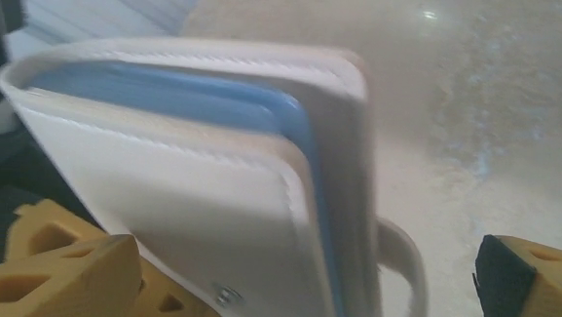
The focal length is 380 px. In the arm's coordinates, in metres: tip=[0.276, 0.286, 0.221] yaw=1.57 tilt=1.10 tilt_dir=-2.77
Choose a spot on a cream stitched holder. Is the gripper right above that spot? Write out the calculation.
Cream stitched holder: pixel (242, 195)
Spot straight below the gripper: (309, 253)
Gap right in the picture ≈ 0.013 m (measured parallel to the ground, though from here the point appears left of the landing spot)
Gap up in the picture ≈ 0.002 m
Picture right, in the arm's axes = (cos(yaw), sin(yaw)) = (cos(1.57), sin(1.57)) = (0.001, 1.000)
Picture up, in the arm's axes = (-sin(yaw), cos(yaw)) = (-1.000, 0.001)
Move = gap right × picture right + gap up × picture up = 0.013 × (0.001, 1.000) + 0.002 × (-1.000, 0.001) = (-0.002, 0.013) m
New position = tip + move = (0.276, 0.286) + (-0.002, 0.013) = (0.274, 0.299) m
Distance to move = √((-0.002)² + 0.013²) = 0.013 m
Lined up (within 0.02 m)? 0.013 < 0.02, so yes
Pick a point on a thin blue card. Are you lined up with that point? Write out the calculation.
Thin blue card: pixel (193, 92)
Spot straight below the gripper: (309, 253)
Gap right in the picture ≈ 0.004 m
Gap up in the picture ≈ 0.022 m
Picture right, in the arm's axes = (cos(yaw), sin(yaw)) = (cos(1.57), sin(1.57)) = (0.001, 1.000)
Picture up, in the arm's axes = (-sin(yaw), cos(yaw)) = (-1.000, 0.001)
Move = gap right × picture right + gap up × picture up = 0.004 × (0.001, 1.000) + 0.022 × (-1.000, 0.001) = (-0.022, 0.004) m
New position = tip + move = (0.276, 0.286) + (-0.022, 0.004) = (0.254, 0.290) m
Distance to move = √((-0.022)² + 0.004²) = 0.022 m
Lined up (within 0.02 m)? 0.022 ≥ 0.02, so no
